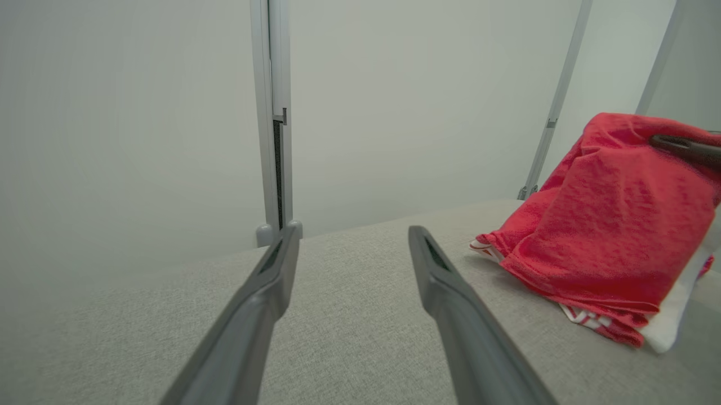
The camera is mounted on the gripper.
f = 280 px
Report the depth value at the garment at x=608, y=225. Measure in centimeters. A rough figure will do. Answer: Estimated at 24 cm.
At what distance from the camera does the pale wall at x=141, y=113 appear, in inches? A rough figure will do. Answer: Looks like 18 in.
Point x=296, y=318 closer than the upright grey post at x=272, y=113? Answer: Yes.
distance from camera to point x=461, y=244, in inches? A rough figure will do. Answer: Approximately 15 in.
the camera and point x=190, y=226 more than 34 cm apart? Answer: Yes.
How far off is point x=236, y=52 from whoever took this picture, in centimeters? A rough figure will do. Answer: About 49 cm.
